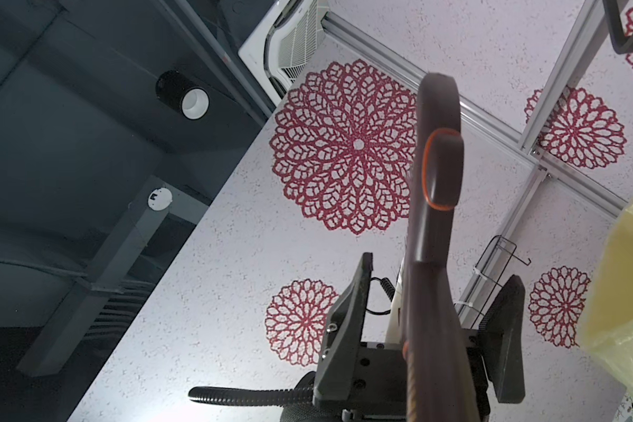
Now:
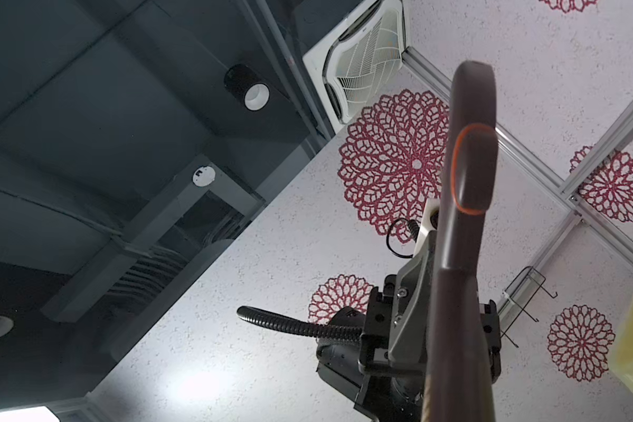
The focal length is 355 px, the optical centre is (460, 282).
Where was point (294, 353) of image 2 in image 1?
[257, 374]
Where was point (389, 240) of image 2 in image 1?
[342, 233]
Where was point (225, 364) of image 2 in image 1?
[184, 400]
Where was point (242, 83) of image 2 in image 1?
[174, 91]
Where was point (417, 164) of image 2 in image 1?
[359, 144]
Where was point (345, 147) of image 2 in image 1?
[275, 139]
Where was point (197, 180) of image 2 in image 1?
[153, 204]
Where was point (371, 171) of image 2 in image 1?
[309, 161]
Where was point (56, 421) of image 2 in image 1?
out of view
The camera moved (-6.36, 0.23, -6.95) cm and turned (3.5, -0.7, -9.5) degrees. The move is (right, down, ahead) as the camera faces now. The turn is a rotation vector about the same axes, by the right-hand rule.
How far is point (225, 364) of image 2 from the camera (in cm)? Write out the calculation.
Match in image 1: (184, 400)
Lens distortion: small, but non-square pixels can throw off triangulation
Depth by eye: about 77.7 cm
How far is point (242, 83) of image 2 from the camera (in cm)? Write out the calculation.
Match in image 1: (174, 91)
Lens distortion: small, but non-square pixels can throw off triangulation
Depth by eye: about 189.2 cm
